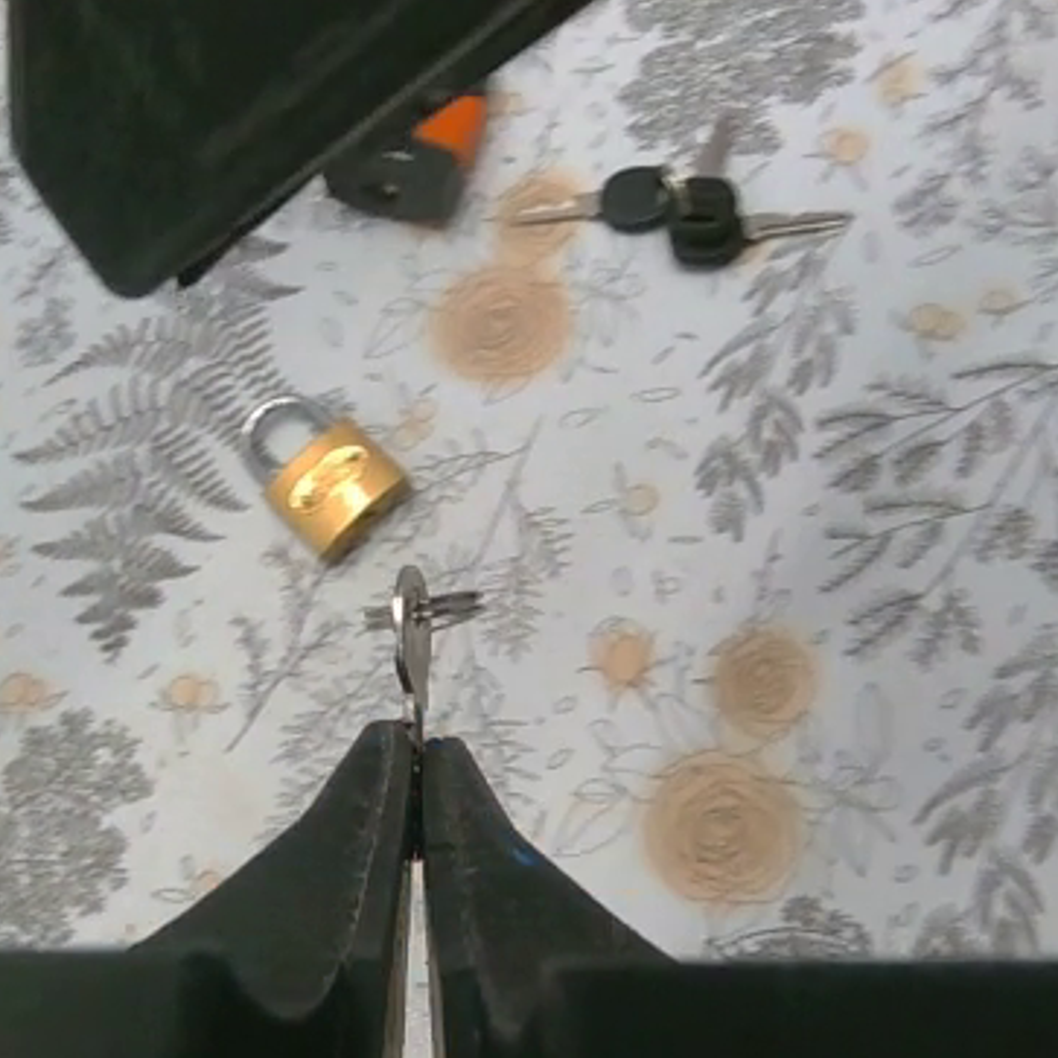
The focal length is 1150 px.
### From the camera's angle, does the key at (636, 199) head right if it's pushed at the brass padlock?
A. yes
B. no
B

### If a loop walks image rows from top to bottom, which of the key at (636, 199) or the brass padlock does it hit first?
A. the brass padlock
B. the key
B

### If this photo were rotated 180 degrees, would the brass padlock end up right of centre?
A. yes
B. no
A

